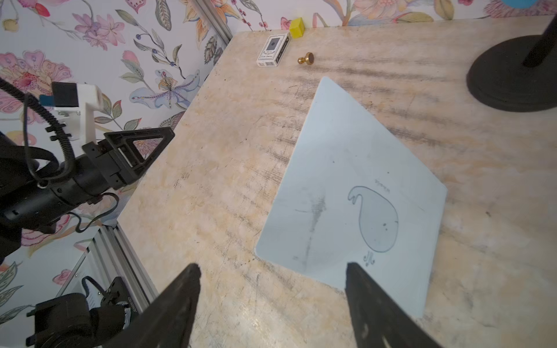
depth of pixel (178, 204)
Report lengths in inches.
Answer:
19.6 in
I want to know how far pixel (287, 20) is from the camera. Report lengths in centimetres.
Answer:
54.7 cm
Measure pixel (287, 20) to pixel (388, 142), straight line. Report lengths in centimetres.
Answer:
50.7 cm
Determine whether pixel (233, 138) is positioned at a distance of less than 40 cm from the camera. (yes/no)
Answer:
No
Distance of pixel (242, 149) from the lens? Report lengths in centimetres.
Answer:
47.0 cm
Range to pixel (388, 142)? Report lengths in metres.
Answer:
0.199 m
